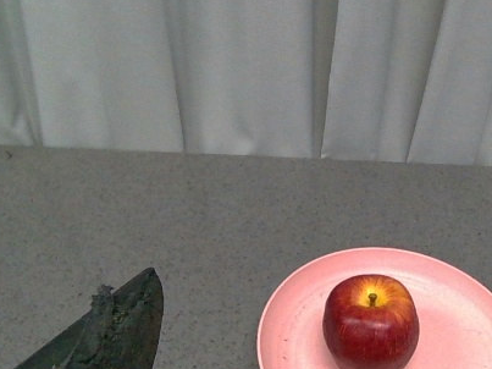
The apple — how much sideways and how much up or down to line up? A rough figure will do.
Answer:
Right by 3 centimeters, down by 20 centimeters
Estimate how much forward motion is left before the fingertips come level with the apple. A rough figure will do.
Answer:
Approximately 19 centimeters
